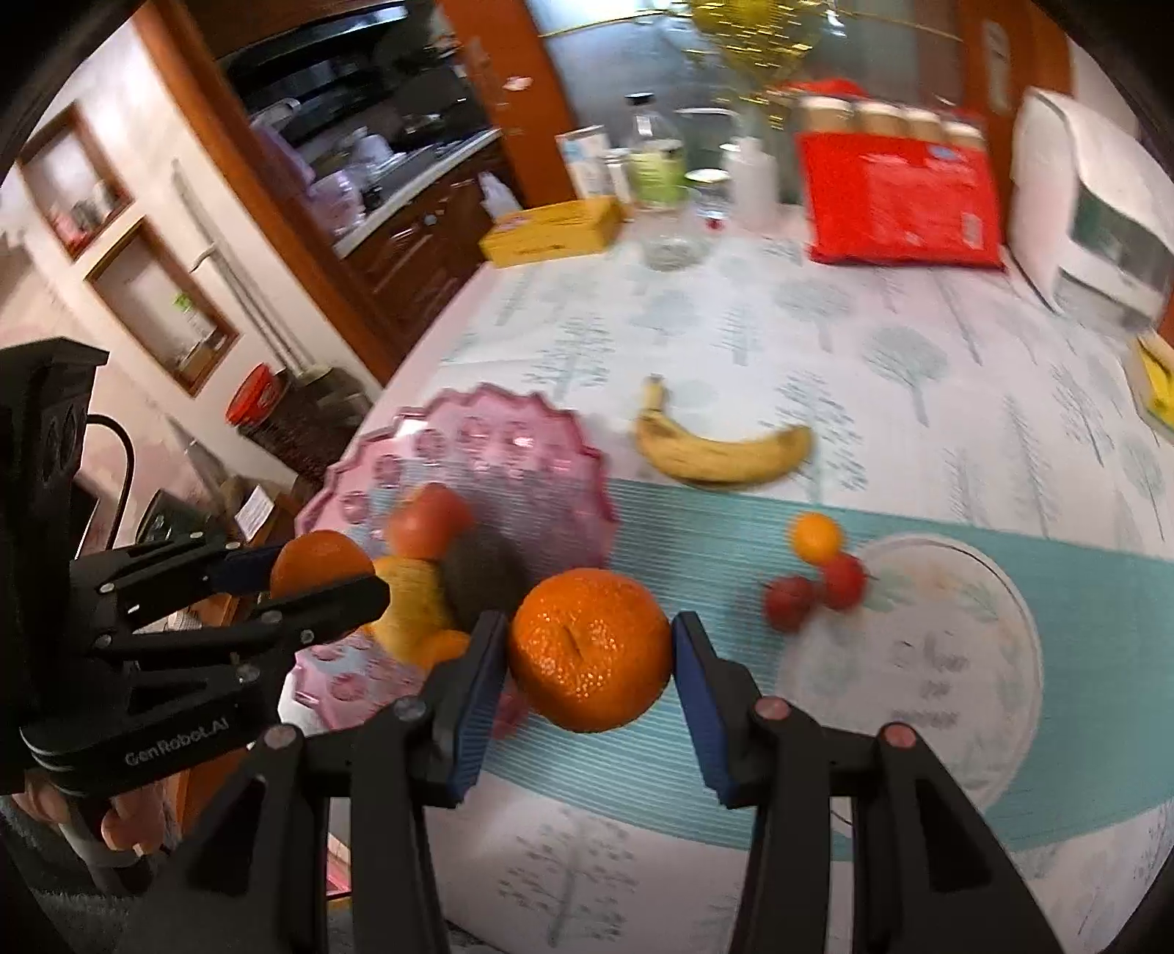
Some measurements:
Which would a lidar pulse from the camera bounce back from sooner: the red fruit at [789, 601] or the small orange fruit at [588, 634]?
the small orange fruit
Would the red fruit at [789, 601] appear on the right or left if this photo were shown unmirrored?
right
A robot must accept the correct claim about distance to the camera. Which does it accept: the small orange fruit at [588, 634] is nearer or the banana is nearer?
the small orange fruit is nearer
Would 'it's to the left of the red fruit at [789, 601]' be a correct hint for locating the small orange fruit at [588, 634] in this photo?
yes
